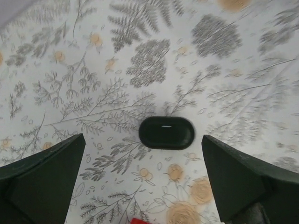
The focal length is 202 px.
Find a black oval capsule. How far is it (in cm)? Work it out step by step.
Pixel: (165, 133)
Opposite edges: (138, 132), (194, 133)
Span in the image = √((194 - 138)² + (133 - 132)²) = 56 px
Actual span ≈ 6.6 cm
Distance = focal length · actual span / span in the image = 202 · 6.6 / 56 = 23.8 cm
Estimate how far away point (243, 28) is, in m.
0.25
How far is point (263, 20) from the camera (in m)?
0.25
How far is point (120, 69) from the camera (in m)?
0.27
